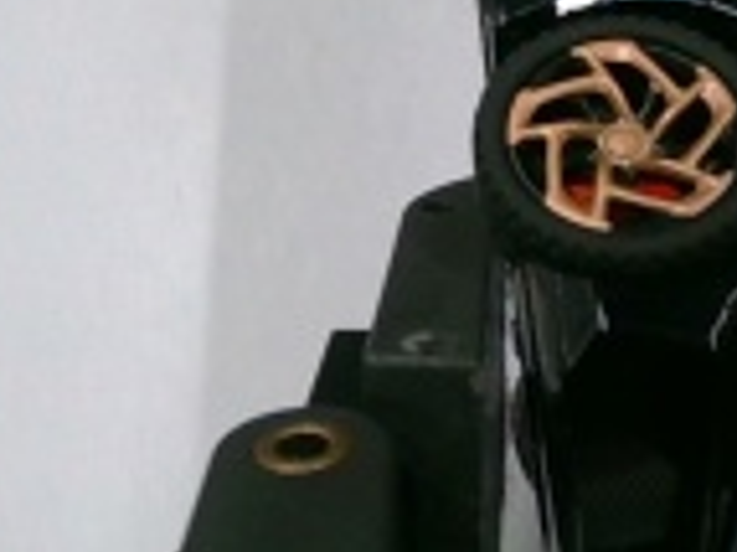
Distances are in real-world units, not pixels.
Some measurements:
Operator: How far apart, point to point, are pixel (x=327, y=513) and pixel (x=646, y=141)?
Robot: Roughly 1.1 inches
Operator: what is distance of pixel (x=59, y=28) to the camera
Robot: Roughly 6.9 inches
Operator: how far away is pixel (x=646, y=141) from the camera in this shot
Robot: Roughly 2.6 inches
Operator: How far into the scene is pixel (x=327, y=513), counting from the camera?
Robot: Roughly 2.5 inches
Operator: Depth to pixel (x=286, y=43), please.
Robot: Roughly 6.7 inches
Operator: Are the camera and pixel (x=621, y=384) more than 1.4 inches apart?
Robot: Yes
